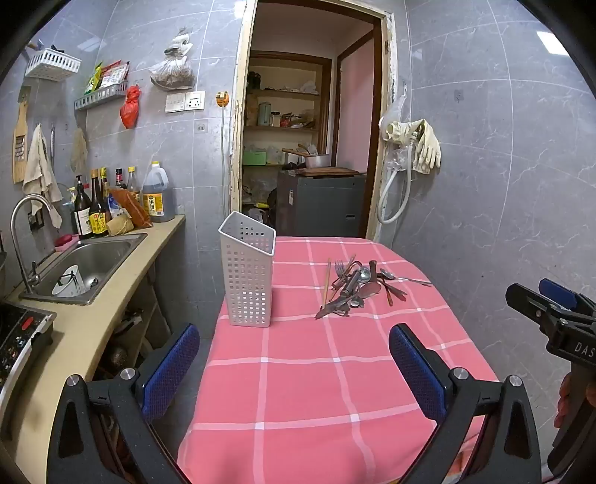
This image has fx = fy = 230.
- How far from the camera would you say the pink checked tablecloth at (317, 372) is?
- 28.4 cm
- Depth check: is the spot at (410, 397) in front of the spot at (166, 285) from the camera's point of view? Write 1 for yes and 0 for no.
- 1
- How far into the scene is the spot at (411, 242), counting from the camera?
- 104.1 cm
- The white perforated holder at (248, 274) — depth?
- 32.7 cm
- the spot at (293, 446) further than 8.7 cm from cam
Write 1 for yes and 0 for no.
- 1
